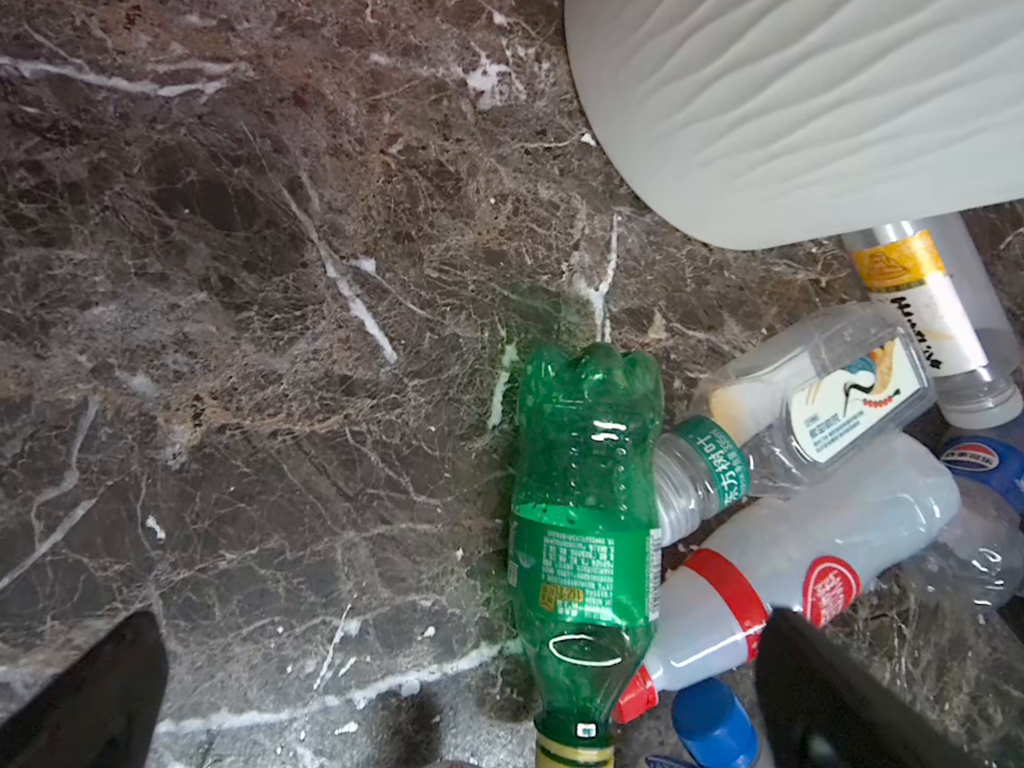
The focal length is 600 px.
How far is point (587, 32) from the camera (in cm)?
30.7
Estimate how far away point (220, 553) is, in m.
0.229
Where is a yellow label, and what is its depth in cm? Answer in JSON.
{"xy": [899, 265], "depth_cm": 35.6}
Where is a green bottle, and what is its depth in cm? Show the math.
Location: (589, 418)
Endpoints: (509, 570), (657, 578)
Size in the image = sqrt((657 - 509)^2 + (578 - 570)^2) = 148 px
Physical size: about 5.6 cm
Distance from the camera = focal length * physical size / size in the image = 600 * 5.6 / 148 = 22.7 cm
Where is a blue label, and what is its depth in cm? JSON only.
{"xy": [983, 459], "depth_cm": 34.9}
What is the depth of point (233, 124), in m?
0.255
